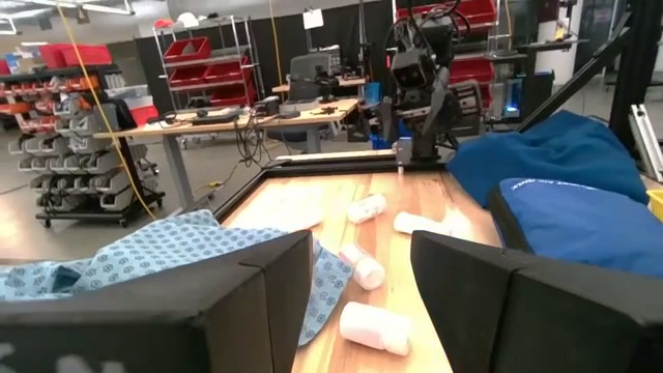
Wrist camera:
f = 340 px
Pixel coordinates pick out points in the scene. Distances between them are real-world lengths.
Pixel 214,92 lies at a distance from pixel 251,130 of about 2.69 m.
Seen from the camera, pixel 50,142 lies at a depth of 2.62 m.
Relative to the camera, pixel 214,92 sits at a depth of 4.33 m.
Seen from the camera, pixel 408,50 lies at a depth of 0.51 m.
